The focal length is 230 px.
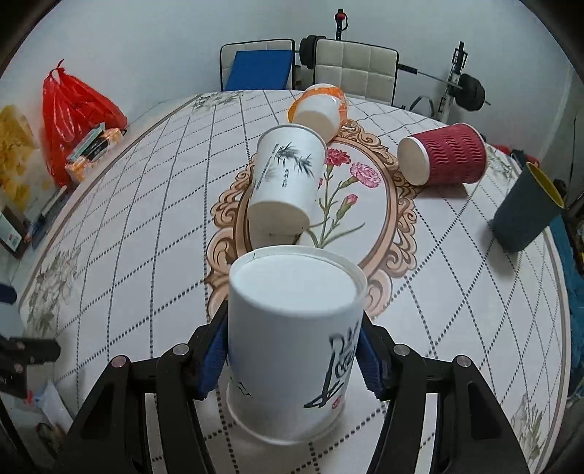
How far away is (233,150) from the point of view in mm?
305

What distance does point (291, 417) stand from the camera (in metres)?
0.083

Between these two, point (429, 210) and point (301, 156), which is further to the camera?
point (429, 210)

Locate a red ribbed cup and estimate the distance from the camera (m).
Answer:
(441, 156), 0.203 m

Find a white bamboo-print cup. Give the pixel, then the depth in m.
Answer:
(284,182), 0.174 m

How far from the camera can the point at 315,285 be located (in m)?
0.089

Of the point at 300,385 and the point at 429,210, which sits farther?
the point at 429,210

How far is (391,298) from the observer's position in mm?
177

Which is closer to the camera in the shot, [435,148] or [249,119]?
[435,148]

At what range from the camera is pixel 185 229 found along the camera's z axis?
0.227 meters

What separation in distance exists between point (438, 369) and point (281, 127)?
0.223 m

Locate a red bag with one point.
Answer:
(76, 112)

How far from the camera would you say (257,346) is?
79 millimetres

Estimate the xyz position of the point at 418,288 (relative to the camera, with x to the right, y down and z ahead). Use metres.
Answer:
(0.118, 0.037, 0.181)

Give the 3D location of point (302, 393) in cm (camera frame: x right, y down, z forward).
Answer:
(0.5, 6.1, 8.0)

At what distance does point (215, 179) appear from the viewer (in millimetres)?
268

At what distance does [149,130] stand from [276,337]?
0.552 m

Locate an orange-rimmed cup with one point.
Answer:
[317, 109]

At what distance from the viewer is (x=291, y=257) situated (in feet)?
0.353

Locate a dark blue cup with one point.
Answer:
(525,207)

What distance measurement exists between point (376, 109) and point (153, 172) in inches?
17.69
